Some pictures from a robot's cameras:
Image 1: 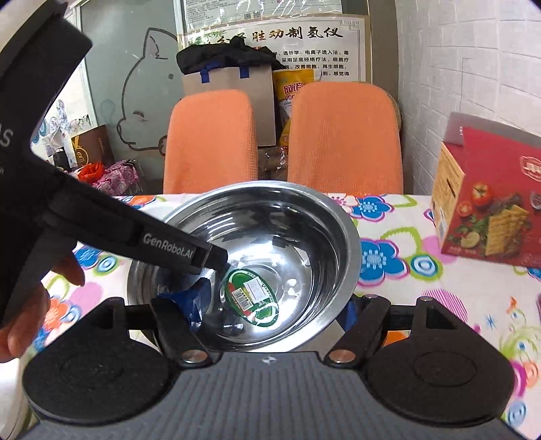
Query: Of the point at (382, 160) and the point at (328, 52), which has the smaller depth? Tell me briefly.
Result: I'd say the point at (382, 160).
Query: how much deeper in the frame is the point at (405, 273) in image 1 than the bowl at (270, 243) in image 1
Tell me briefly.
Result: About 7.8 cm.
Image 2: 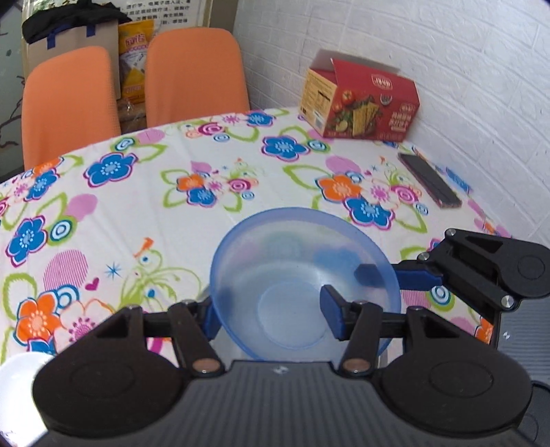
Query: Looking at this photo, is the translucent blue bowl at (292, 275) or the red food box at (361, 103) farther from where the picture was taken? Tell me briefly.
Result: The red food box is further.
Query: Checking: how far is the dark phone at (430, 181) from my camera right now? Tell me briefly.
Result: Estimated at 42.8 cm.
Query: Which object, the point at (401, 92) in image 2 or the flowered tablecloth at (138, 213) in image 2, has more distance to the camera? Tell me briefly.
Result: That's the point at (401, 92) in image 2.
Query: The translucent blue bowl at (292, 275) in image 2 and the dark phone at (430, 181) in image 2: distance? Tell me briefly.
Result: 40.9 cm
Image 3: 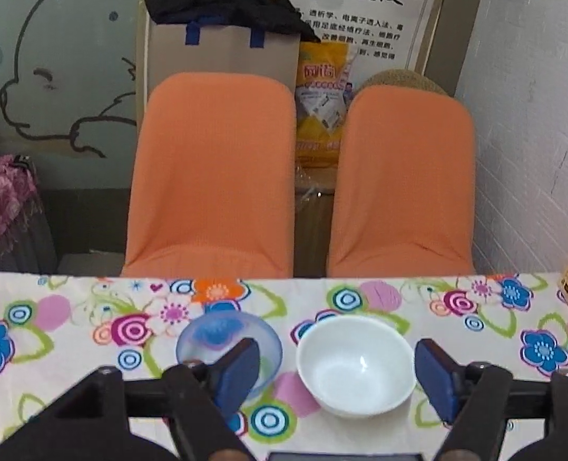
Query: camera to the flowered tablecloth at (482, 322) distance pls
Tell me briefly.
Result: 45.1 cm, roughly.
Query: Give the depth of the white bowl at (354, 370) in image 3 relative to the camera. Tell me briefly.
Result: Around 38.7 cm.
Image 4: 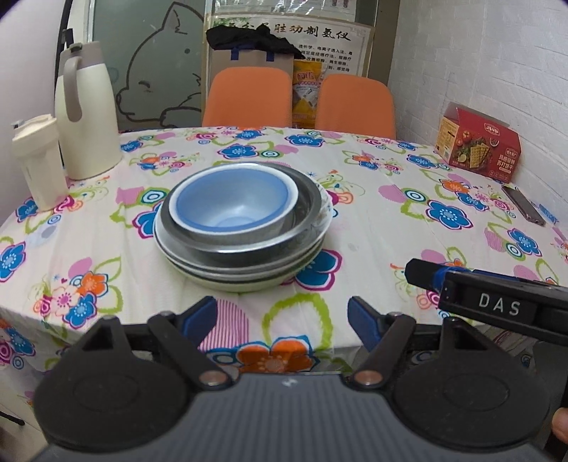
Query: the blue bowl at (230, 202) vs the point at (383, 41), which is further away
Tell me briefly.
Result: The point at (383, 41), I'd say.
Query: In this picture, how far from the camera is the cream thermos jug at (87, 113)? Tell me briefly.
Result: I'd say 30.8 cm.
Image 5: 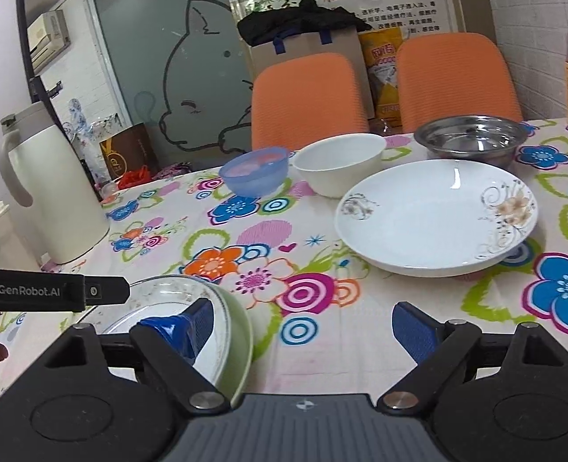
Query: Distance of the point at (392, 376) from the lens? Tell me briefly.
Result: The point at (392, 376) sits about 17.3 cm away.
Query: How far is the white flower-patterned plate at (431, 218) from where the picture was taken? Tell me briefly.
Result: It's roughly 29.3 cm from the lens.
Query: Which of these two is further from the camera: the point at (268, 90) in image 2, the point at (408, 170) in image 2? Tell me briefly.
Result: That's the point at (268, 90) in image 2.
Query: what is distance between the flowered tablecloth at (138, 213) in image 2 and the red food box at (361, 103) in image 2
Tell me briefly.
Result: roughly 41.3 cm
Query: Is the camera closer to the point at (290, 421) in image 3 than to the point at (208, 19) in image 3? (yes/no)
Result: Yes
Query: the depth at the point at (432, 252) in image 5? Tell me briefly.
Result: I'd estimate 25.2 cm.
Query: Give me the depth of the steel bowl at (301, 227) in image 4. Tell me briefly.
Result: Roughly 20.4 cm.
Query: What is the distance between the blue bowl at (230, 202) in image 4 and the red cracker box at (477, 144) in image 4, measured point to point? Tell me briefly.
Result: Straight line: 62.9 cm.
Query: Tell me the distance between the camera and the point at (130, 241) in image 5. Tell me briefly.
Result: Somewhere near 45.3 cm.
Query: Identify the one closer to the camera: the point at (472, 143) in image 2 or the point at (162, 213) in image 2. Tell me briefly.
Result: That would be the point at (162, 213) in image 2.
